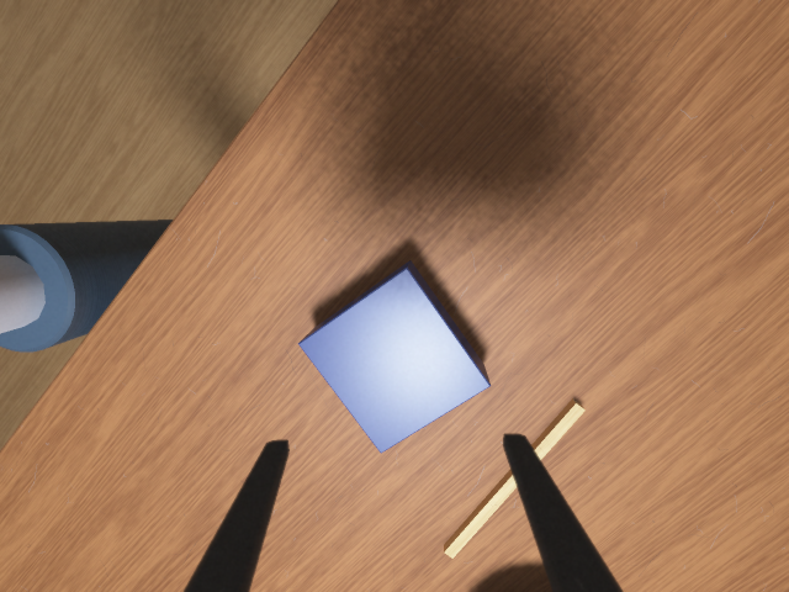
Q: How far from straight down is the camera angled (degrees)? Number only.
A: 12
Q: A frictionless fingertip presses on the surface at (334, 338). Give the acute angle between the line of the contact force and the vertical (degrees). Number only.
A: 0
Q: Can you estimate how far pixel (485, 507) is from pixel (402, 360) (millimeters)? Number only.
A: 136
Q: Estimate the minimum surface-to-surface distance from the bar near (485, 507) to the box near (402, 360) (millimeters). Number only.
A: 63
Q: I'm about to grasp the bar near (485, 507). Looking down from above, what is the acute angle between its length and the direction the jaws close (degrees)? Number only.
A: 53
